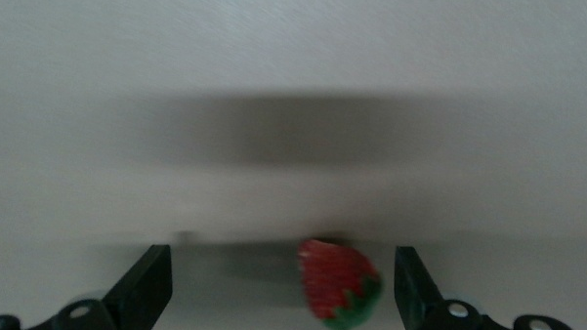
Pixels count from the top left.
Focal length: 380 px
From the wrist camera view, how far is the strawberry at 340,278 from the fingertips, in cm? Digits only.
Answer: 3.3
